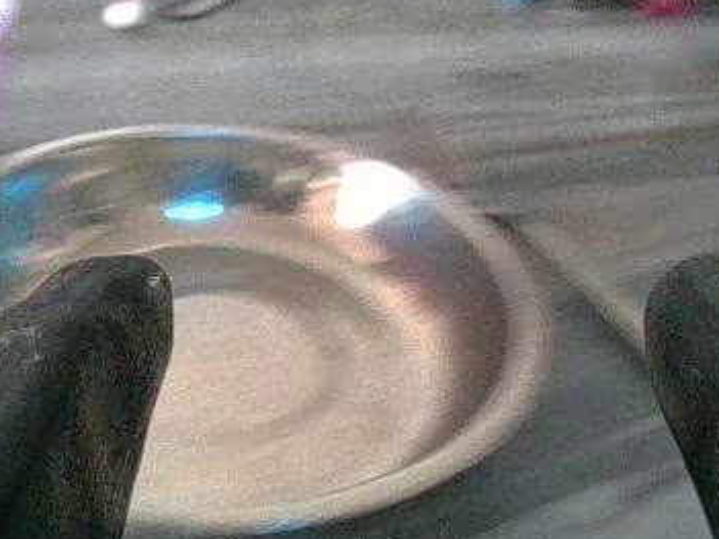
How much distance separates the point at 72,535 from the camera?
70mm

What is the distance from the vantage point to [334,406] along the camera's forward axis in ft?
0.64

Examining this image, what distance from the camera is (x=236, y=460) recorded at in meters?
0.18

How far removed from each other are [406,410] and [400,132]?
0.566 feet

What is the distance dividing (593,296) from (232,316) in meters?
0.11

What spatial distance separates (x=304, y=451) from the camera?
7.21 inches

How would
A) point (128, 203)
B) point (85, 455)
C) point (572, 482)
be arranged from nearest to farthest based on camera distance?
point (85, 455) → point (572, 482) → point (128, 203)

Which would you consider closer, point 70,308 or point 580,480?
point 70,308

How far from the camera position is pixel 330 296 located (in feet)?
0.74

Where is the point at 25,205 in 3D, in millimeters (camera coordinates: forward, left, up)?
(213, 87, 16)

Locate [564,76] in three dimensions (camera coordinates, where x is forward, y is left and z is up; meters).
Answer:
(0.424, -0.105, 0.100)

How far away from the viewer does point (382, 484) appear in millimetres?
145

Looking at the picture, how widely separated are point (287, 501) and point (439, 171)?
172mm

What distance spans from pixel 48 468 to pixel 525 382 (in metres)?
0.12

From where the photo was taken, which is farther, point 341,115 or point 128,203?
point 341,115

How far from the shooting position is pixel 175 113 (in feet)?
1.06

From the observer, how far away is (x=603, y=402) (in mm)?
216

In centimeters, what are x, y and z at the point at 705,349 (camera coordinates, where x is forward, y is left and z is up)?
(8.6, -3.6, -0.8)

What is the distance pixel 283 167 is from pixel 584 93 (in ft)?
0.73

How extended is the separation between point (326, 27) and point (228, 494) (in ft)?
1.02

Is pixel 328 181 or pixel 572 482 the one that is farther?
pixel 328 181

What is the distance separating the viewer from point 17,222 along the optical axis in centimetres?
20.9

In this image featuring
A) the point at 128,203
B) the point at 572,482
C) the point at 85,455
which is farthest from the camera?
the point at 128,203
